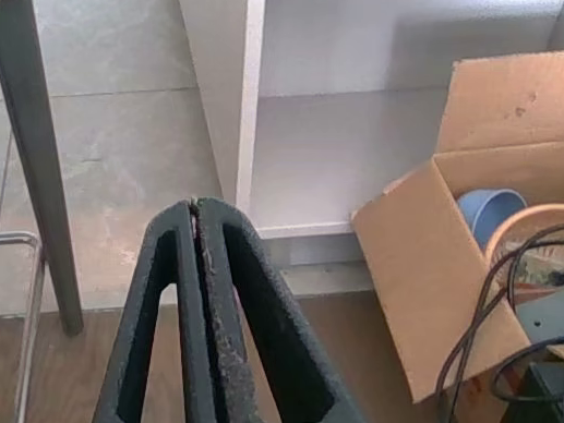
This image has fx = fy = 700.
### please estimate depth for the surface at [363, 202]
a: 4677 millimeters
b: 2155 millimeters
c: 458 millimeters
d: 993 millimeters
d: 993 millimeters

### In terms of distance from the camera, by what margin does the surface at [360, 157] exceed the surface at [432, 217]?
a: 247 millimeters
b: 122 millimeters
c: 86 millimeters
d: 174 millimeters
a: 247 millimeters

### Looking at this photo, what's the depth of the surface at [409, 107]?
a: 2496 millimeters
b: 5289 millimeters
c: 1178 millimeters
c: 1178 millimeters

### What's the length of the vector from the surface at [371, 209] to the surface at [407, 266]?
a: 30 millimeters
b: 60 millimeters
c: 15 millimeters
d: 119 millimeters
d: 119 millimeters

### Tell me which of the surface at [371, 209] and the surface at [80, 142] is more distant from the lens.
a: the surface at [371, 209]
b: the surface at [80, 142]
b: the surface at [80, 142]

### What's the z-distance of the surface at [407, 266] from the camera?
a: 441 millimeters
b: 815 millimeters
b: 815 millimeters

